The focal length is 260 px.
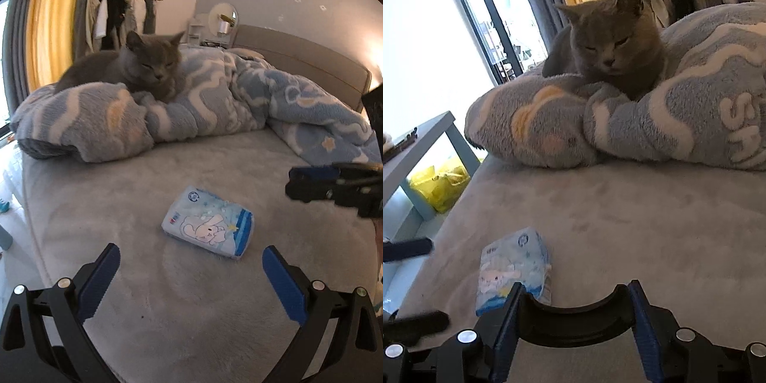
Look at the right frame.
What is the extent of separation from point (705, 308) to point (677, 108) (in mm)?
174

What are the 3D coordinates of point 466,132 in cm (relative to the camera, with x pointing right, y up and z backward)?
(-13.8, 7.9, -30.8)

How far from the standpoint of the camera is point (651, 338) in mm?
72

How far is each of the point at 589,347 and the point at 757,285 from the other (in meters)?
0.12

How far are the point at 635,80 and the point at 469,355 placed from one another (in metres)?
0.31

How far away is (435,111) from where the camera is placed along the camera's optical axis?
1.45m

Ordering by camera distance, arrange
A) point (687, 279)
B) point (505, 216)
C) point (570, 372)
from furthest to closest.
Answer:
point (505, 216) → point (687, 279) → point (570, 372)

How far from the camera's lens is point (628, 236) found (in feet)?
0.68

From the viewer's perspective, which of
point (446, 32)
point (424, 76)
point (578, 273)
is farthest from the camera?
point (446, 32)

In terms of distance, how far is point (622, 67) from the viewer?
0.864 ft

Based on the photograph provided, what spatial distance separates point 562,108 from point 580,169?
0.07 meters

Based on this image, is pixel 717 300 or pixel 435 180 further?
pixel 435 180

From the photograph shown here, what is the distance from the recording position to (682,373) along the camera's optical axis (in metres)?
0.06

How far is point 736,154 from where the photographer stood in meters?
0.22

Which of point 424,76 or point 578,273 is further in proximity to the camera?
point 424,76

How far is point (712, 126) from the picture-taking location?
0.21 meters

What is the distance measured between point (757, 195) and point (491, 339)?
245mm

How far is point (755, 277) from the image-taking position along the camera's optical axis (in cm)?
14.1

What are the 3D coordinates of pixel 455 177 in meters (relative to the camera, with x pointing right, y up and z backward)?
(-0.593, 0.081, -1.188)

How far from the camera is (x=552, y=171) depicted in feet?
1.02

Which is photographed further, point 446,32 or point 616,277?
point 446,32

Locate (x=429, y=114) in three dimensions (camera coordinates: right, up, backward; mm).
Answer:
(-907, 505, -1390)

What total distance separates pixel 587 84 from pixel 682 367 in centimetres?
30.8
